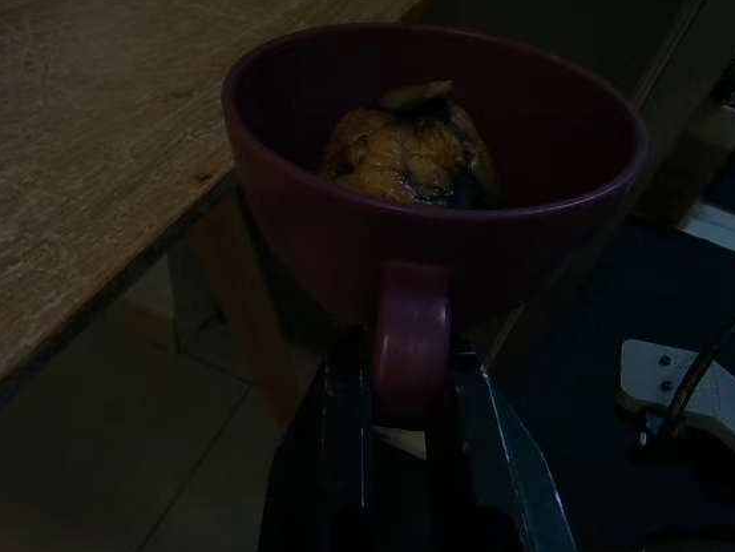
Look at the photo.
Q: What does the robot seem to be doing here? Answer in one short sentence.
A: It seems to be holding a cup by its handle, beside a table.
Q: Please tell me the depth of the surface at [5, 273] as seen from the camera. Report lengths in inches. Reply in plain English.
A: Roughly 6.2 inches.
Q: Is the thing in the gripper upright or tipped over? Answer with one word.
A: Upright
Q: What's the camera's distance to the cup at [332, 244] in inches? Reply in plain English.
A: Roughly 3.9 inches from the viewpoint.
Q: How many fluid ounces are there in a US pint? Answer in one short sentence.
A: A US pint has 16 US fluid ounces.
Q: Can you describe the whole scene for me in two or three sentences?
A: In a dim room, dark gripper jaws hold a wide purplish-red cup by its handle, with a brownish, wrinkled lump inside. A scratched wooden tabletop is at the upper left, with a tiled floor below it. On the right is a dark surface with a pale metal-looking piece and a dark cable.
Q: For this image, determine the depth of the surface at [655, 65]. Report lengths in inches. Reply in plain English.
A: Looks like 20.7 inches.
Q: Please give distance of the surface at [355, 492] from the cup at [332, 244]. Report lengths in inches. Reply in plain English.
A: Around 1.8 inches, point to point.
